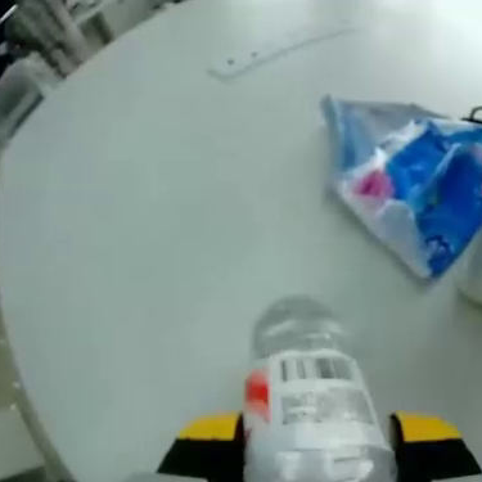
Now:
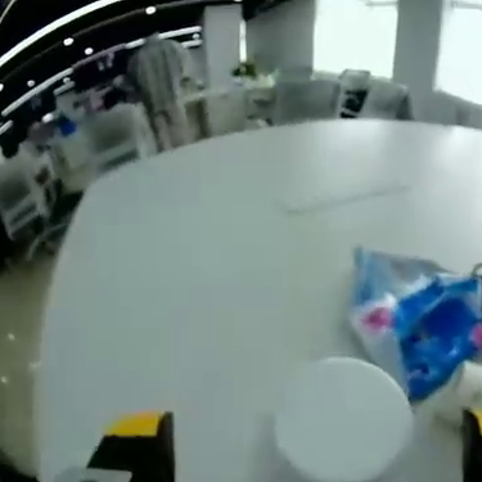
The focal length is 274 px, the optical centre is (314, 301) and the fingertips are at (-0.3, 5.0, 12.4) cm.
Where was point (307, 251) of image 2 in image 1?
[259, 116]
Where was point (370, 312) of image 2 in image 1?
[363, 178]
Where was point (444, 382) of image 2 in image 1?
[459, 253]
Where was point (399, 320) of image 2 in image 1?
[401, 184]
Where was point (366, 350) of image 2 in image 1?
[367, 225]
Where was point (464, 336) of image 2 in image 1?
[476, 195]
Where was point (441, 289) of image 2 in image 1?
[441, 140]
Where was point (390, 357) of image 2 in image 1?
[401, 235]
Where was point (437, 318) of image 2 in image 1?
[447, 177]
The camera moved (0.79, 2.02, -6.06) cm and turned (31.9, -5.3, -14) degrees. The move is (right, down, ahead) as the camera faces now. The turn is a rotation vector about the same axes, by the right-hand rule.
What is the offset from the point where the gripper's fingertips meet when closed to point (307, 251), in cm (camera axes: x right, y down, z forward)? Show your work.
Same point in image 1: (259, 116)
Lens distortion: too large to triangulate
Depth ≈ 35.7 cm
Right of the camera = (x - centre x) × depth / focal length = (307 - 314) × 35.7 / 274 = -0.9 cm
Down from the camera = (y - centre y) × depth / focal length = (251 - 301) × 35.7 / 274 = -6.5 cm
From the fingertips = (right, down, depth) - fingertips = (-0.9, -6.5, 35.7) - (-0.3, 5.0, 12.4) = (-0.6, -11.5, 23.3) cm
Between the fingers? no
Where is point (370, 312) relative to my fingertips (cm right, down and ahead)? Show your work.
Same point in image 1: (363, 178)
Lens distortion: too large to triangulate
Depth ≈ 25.6 cm
Right of the camera = (x - centre x) × depth / focal length = (370 - 314) × 25.6 / 274 = 5.2 cm
Down from the camera = (y - centre y) × depth / focal length = (312 - 301) × 25.6 / 274 = 1.0 cm
From the fingertips = (right, down, depth) - fingertips = (5.2, 1.0, 25.6) - (-0.3, 5.0, 12.4) = (5.5, -4.0, 13.2) cm
Between the fingers? no
